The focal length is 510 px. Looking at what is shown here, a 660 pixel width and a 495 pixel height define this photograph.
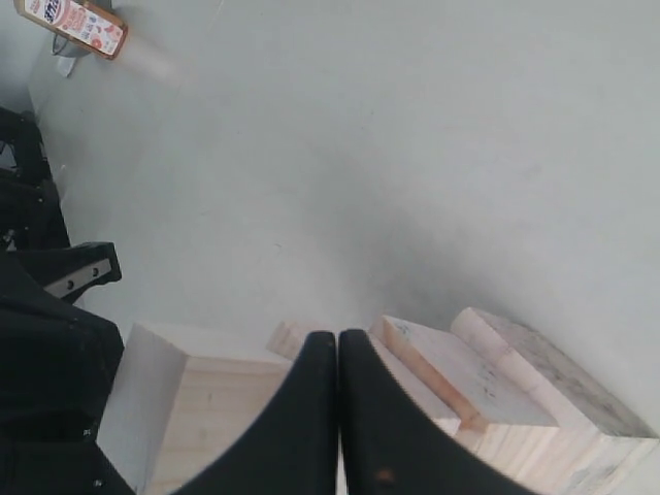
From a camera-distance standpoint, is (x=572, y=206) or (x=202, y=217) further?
(x=202, y=217)

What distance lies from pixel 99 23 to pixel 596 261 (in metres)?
1.079

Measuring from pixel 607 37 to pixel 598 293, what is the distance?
0.163 m

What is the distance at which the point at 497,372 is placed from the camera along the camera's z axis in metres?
0.221

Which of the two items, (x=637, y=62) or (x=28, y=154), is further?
(x=28, y=154)

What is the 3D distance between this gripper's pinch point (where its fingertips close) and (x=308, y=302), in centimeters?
32.8

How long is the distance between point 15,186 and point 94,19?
0.393 meters

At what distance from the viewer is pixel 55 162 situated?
1204mm

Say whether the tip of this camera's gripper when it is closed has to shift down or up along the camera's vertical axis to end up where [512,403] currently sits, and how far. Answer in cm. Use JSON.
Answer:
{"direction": "down", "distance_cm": 3.3}

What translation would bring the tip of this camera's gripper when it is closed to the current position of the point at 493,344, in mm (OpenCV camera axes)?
(74, 20, 114)

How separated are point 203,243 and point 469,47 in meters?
0.368

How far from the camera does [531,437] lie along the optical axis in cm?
18.8

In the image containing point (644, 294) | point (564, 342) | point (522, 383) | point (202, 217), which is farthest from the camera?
point (202, 217)

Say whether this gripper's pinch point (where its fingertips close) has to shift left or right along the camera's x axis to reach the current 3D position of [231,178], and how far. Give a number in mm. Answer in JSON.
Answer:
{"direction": "left", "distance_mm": 116}

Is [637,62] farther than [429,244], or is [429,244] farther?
[429,244]

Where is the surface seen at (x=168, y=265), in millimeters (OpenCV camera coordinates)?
(-204, 48, 653)

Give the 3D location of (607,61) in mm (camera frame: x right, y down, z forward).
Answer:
(173, -103, 317)

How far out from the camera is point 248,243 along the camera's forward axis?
0.540m

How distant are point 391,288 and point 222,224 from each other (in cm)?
27.1

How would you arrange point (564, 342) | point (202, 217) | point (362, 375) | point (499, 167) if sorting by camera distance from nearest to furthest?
point (362, 375) < point (564, 342) < point (499, 167) < point (202, 217)

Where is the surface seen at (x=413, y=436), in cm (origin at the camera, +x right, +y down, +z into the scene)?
(1.2, 3.0, 7.4)

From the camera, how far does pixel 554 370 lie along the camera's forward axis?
23.7 cm

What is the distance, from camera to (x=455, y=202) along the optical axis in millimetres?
367

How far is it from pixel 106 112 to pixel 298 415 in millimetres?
1073

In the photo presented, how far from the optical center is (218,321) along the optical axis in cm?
53.7

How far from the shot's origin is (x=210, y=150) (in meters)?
0.663

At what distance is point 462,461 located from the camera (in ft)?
0.221
